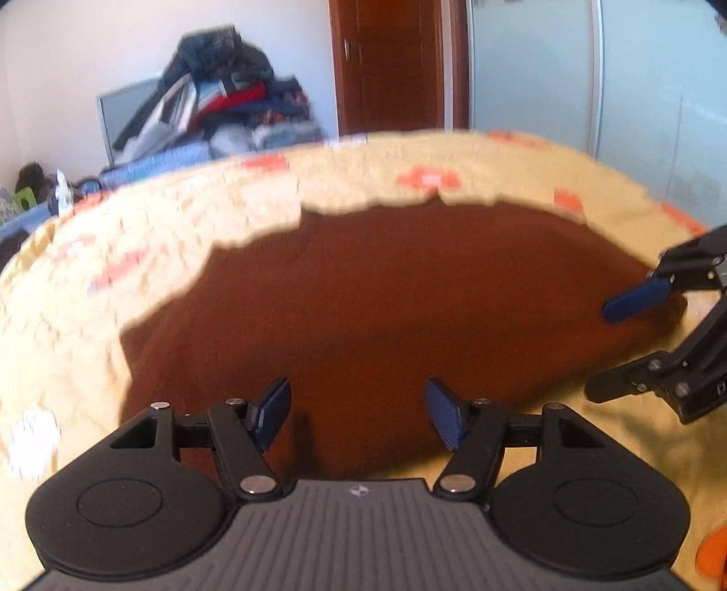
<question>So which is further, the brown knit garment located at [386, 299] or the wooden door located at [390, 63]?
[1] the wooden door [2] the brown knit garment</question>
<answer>[1]</answer>
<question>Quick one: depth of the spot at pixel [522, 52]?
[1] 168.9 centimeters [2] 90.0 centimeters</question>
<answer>[2]</answer>
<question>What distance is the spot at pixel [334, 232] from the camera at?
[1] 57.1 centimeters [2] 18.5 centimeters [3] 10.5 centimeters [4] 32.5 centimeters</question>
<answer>[4]</answer>
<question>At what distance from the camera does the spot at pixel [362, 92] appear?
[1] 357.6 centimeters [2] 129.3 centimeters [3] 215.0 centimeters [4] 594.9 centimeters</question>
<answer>[3]</answer>
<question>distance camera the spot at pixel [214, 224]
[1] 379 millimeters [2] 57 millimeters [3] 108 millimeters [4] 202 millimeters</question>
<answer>[1]</answer>
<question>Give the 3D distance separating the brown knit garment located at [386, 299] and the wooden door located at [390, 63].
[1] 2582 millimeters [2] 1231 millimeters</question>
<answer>[1]</answer>
